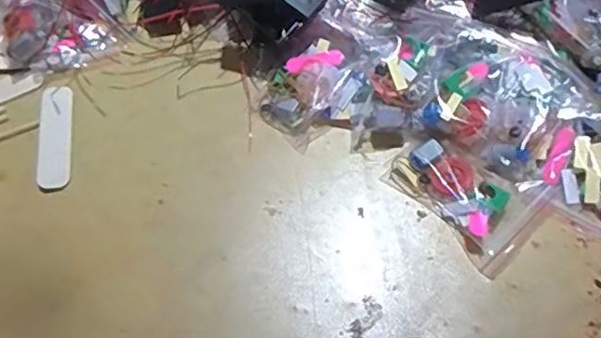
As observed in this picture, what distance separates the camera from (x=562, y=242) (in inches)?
18.35

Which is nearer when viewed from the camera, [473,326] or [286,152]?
[473,326]

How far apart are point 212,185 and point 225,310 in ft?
0.350

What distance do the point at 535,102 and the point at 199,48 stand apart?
0.304 meters

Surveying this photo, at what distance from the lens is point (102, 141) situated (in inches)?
20.84

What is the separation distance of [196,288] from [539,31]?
1.196ft

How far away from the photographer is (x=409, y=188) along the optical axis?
0.491 metres

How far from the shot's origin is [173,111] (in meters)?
0.539

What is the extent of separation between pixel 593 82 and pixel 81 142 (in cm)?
43.8

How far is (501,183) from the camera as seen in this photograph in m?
0.483

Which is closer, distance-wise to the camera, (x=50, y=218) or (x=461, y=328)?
(x=461, y=328)

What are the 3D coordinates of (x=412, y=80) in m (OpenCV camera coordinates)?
(0.094, -0.074, 0.505)

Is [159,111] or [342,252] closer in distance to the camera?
[342,252]

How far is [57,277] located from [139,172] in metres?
0.106

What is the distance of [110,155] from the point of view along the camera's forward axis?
1.712 feet

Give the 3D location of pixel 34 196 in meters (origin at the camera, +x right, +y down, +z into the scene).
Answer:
(-0.223, 0.023, 0.505)

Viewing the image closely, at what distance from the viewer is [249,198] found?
1.629 ft

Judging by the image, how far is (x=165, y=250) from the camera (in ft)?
1.571

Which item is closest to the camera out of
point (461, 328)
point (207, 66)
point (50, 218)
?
point (461, 328)

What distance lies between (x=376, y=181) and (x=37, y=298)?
28.3 centimetres

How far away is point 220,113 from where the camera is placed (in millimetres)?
534

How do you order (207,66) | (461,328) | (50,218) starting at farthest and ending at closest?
(207,66), (50,218), (461,328)

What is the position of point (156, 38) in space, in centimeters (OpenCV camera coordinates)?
(-13.8, -12.5, 57.7)
